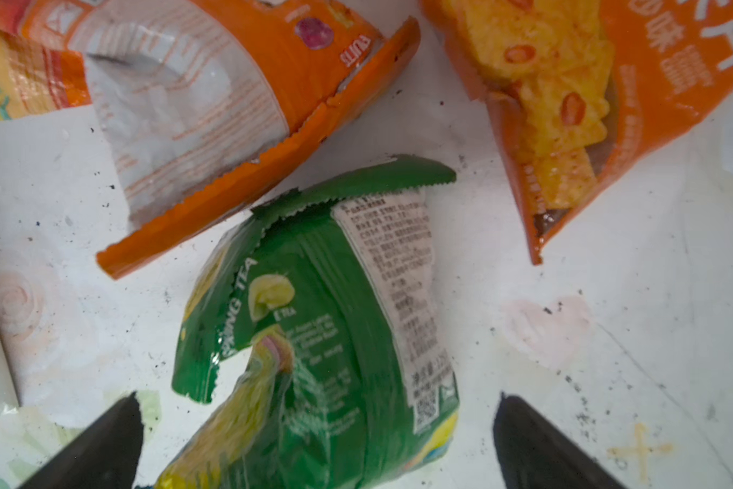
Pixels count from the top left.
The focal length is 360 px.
(1) Between saying the orange corn-chip packet seen at (595, 15) is on the photo's right and saying it is on the photo's left, which is the mistake, the first or the second?
Solution: The second
(2) Printed on a clear overhead transparency and flipped over, which side of the orange corn-chip packet seen at (595, 15) would the green snack packet seen at (315, 333) show up on, left or right?
Solution: Right
(3) In top-left-origin pixel coordinates, is the y of the orange corn-chip packet seen at (595, 15) minus the y of the green snack packet seen at (315, 333) positive or negative?
Solution: Negative
